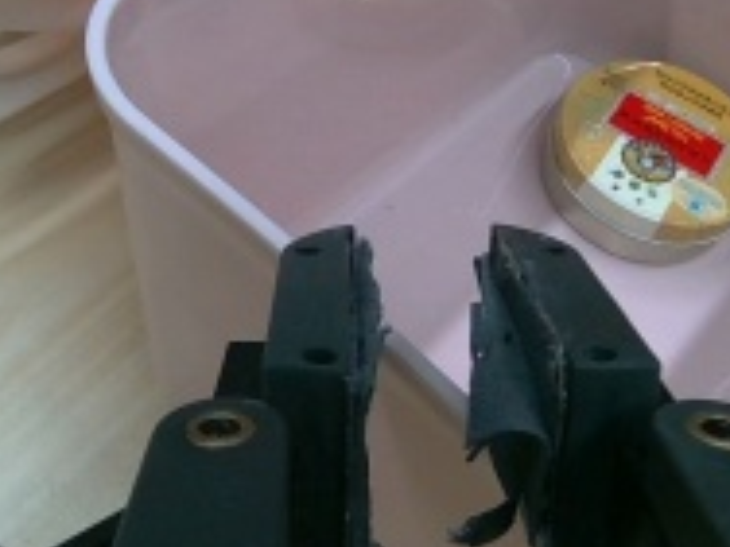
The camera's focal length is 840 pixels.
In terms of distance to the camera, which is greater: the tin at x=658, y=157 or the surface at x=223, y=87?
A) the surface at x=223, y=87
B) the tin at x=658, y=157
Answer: B)
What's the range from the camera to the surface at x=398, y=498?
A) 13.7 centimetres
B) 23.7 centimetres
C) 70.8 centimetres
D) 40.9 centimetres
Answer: A)
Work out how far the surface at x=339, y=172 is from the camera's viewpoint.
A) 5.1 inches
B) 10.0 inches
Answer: B)
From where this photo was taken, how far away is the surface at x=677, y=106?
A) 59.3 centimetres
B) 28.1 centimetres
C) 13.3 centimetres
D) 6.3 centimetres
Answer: B)
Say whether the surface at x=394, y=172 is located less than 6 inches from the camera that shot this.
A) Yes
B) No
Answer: B)
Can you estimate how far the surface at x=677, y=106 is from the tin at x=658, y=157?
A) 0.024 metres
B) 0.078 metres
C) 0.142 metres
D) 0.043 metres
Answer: A)
